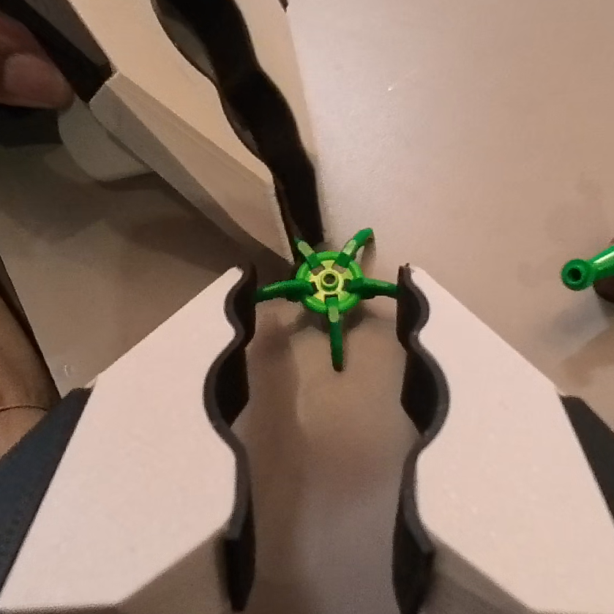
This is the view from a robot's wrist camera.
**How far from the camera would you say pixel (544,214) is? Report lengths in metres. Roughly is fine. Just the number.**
0.17

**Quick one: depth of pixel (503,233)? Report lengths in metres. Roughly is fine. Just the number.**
0.17

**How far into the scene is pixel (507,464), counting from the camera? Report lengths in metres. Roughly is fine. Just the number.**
0.08

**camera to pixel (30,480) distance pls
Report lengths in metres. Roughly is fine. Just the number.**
0.08

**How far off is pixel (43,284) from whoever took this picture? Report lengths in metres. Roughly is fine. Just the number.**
0.19

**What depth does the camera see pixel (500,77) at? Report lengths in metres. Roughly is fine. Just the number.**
0.19

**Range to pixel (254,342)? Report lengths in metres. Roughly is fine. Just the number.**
0.17

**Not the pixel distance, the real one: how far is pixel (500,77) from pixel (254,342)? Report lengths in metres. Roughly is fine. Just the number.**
0.12

